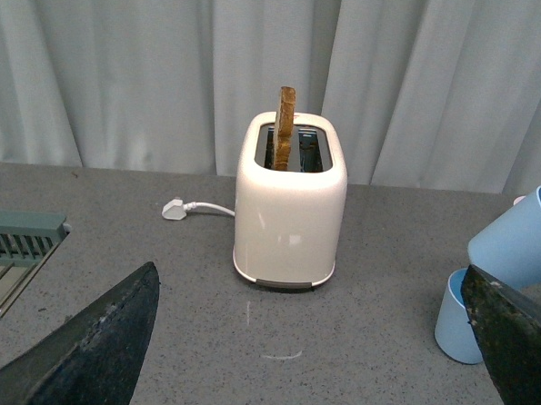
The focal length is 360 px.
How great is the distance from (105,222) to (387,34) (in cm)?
53.9

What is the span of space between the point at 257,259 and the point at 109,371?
367 mm

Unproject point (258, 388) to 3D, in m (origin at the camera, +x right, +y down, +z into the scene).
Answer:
(-0.012, 0.187, 0.360)

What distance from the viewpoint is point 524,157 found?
0.690 m

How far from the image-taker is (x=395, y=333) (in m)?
0.423

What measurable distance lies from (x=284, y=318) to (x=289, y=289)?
4.8cm

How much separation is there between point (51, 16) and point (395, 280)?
67.2 centimetres

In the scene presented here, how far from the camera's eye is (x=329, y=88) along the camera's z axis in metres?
0.597

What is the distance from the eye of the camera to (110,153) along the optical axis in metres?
0.723

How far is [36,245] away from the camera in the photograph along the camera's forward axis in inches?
22.53

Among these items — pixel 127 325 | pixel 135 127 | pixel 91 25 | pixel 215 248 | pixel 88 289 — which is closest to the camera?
pixel 127 325

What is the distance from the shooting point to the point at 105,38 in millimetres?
604

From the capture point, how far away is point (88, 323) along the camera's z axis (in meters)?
0.073

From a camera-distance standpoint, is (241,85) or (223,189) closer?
(241,85)

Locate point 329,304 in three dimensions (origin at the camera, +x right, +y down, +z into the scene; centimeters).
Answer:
(7.5, 12.9, 45.5)

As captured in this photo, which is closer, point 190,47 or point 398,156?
point 190,47

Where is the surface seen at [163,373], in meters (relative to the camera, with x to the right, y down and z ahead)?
(-0.110, 0.176, 0.368)

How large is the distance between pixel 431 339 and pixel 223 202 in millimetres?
385

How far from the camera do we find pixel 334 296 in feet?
1.534

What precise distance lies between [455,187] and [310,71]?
1.218 feet

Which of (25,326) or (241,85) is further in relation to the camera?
(241,85)

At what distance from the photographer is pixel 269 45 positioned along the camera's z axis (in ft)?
1.909

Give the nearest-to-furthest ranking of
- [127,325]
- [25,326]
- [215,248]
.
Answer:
[127,325]
[25,326]
[215,248]
